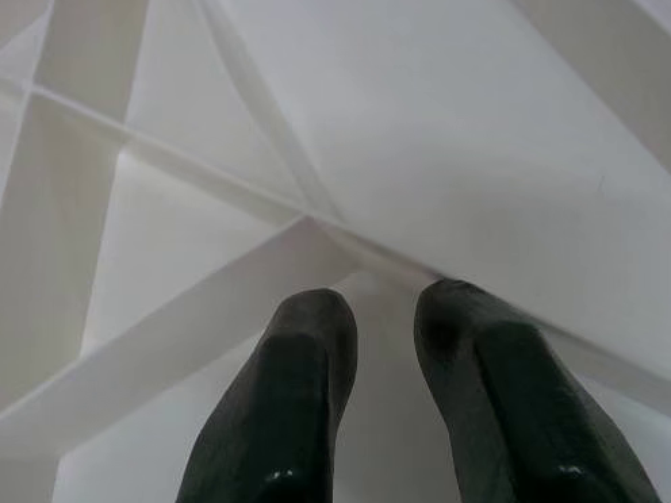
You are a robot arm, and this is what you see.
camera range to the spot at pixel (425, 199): 13.2 cm
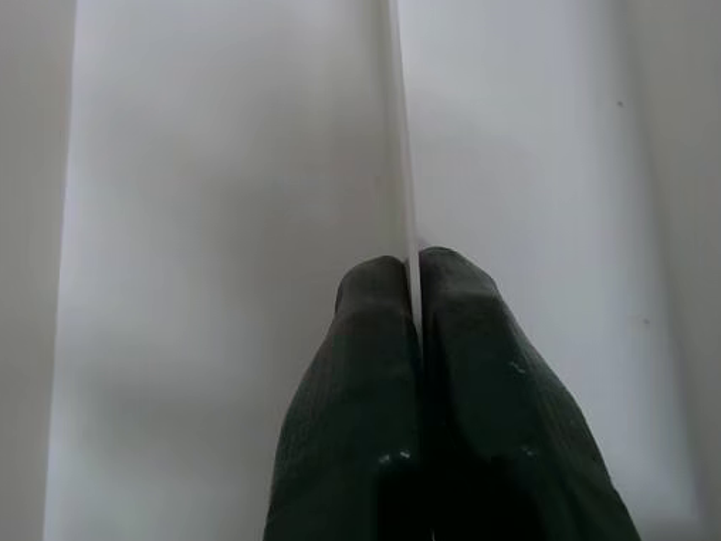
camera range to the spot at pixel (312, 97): 12.8 cm
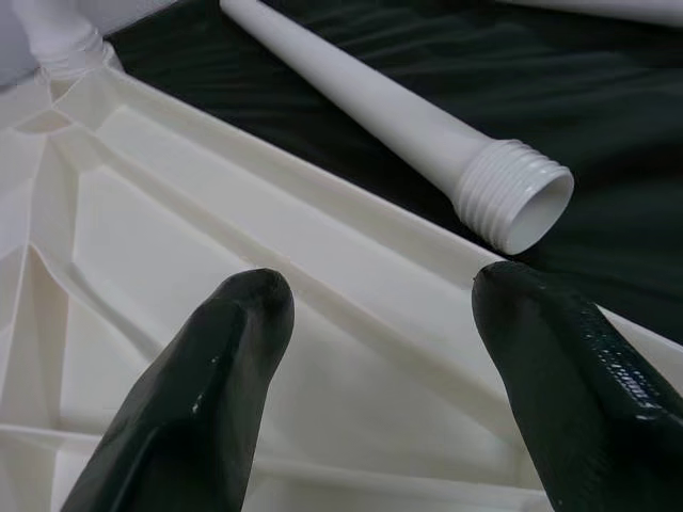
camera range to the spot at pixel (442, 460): 13.3 cm
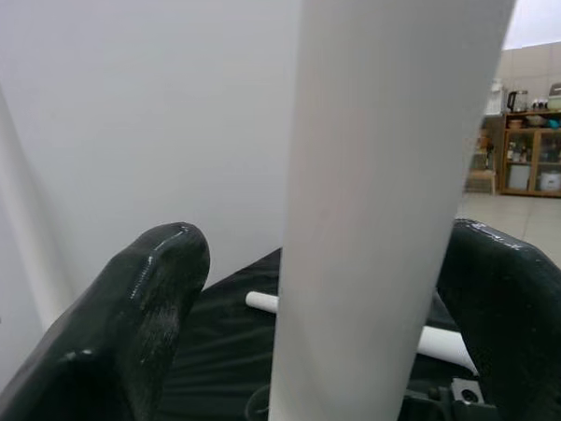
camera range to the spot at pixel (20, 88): 45.7 cm
